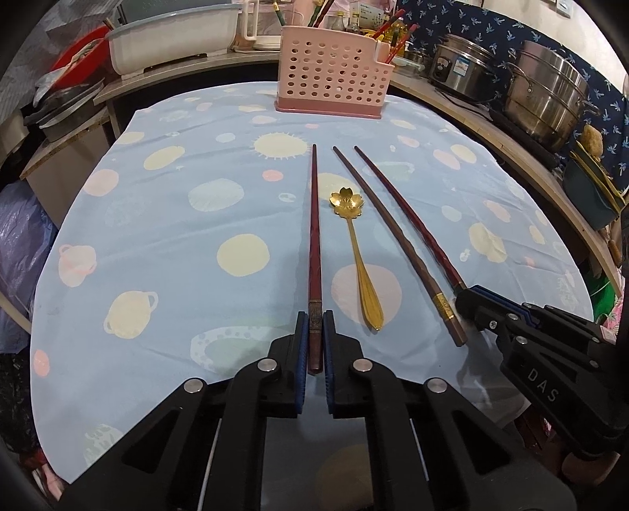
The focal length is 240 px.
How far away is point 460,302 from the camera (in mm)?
146

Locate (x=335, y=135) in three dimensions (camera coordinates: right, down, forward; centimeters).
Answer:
(2.7, -15.7, 28.9)

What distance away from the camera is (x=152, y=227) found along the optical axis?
0.160 meters

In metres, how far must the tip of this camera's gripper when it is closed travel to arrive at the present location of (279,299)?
0.025

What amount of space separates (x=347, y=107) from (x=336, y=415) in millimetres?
411

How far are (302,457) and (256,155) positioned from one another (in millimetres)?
257

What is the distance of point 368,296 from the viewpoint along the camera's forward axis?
14.8cm

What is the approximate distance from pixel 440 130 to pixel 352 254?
39.5 cm

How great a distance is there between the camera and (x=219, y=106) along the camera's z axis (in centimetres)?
33.1

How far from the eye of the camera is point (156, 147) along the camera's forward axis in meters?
0.236

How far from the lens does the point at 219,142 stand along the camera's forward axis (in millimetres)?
247

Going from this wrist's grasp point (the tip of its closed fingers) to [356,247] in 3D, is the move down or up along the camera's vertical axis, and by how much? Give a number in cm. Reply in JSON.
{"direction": "up", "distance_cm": 4.0}

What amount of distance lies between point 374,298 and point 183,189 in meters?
0.184

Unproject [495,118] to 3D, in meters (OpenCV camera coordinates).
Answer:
(0.559, -0.424, 0.500)

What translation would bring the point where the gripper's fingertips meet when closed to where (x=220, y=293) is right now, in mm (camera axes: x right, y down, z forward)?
(-57, -11, 7)

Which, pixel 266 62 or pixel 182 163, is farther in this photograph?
pixel 266 62

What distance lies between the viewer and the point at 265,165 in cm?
22.5

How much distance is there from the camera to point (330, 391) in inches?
2.68

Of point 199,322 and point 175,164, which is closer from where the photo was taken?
point 199,322

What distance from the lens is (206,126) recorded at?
10.85 inches

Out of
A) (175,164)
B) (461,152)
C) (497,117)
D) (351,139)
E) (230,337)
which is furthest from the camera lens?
(497,117)

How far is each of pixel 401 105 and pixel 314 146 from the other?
0.368m

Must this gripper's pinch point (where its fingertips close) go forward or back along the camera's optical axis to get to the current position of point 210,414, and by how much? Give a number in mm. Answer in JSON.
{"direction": "back", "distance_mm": 74}

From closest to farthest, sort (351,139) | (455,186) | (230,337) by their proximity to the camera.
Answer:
1. (230,337)
2. (455,186)
3. (351,139)

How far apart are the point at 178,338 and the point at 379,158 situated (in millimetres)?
267

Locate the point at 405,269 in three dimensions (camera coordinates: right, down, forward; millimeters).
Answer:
(65, 10, 166)

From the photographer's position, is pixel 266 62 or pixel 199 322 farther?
pixel 266 62
